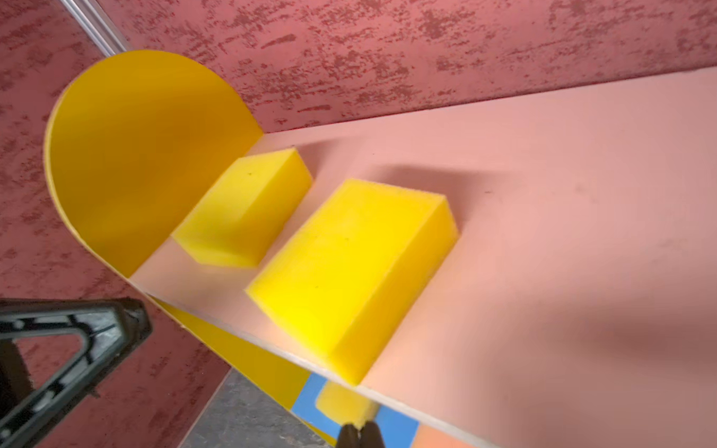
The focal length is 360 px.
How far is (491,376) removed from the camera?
12.7 cm

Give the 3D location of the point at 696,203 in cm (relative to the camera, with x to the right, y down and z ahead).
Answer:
(13.0, -0.7, 14.0)

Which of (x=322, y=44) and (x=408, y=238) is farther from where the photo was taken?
(x=322, y=44)

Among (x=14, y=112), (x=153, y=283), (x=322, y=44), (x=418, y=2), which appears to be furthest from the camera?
(x=14, y=112)

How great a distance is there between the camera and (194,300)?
243 millimetres

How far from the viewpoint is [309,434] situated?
23.03 inches

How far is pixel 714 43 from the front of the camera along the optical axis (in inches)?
10.01

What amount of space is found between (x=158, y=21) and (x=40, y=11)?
0.646 ft

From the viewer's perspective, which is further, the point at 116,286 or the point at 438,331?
the point at 116,286

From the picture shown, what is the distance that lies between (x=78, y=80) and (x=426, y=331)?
316 millimetres

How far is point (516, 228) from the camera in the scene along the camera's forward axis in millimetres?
168

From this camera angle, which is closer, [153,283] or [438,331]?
[438,331]

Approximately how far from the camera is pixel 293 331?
15.4 cm

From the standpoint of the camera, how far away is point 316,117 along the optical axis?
1.651 ft

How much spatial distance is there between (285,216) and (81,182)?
0.567ft

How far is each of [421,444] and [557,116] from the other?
0.29 meters

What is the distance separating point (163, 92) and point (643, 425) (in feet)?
1.26

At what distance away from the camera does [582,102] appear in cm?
20.9

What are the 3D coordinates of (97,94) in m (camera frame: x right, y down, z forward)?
(-0.211, -0.098, 0.290)

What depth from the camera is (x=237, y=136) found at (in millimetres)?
389

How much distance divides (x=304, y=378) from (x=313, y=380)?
13mm

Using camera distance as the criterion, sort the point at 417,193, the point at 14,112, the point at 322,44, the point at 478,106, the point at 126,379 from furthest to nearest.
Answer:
1. the point at 126,379
2. the point at 14,112
3. the point at 322,44
4. the point at 478,106
5. the point at 417,193

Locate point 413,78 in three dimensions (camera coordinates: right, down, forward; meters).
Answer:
(0.057, -0.143, 0.385)
